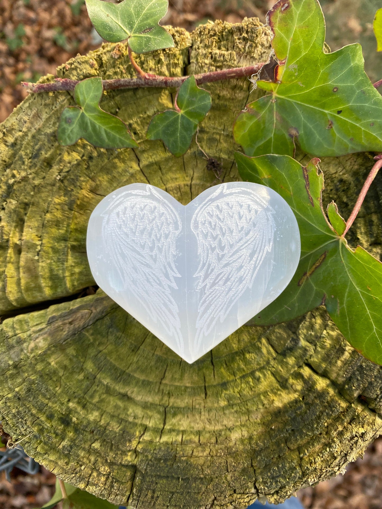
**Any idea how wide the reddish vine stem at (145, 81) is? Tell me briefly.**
Approximately 5 mm.

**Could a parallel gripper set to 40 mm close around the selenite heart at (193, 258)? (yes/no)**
no

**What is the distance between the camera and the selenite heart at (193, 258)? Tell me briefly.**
152 mm or so.

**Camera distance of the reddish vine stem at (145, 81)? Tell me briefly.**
It's about 164 mm away.

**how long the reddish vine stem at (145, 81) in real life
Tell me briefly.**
It comes to about 89 mm.

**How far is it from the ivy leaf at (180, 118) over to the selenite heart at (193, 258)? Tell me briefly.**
I'd say 51 mm.

